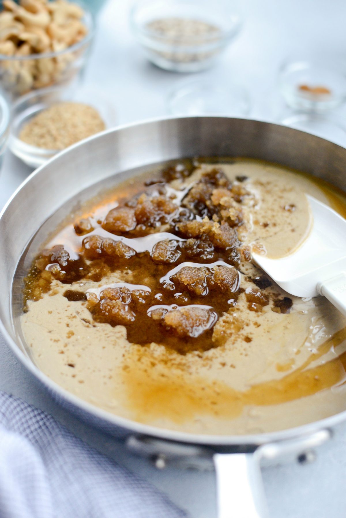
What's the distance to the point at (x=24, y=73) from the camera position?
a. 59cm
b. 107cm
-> a.
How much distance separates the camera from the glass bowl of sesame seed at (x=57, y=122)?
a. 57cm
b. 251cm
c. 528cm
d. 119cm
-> a.
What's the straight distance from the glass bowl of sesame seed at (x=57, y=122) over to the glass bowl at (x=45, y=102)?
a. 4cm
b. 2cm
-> a.
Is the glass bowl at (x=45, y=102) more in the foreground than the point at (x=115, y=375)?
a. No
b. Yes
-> a.
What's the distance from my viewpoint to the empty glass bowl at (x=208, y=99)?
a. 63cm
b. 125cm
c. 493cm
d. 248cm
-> a.
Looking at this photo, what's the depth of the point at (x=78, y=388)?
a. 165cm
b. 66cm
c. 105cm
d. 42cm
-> d.
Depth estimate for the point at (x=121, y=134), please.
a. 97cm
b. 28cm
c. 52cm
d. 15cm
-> c.
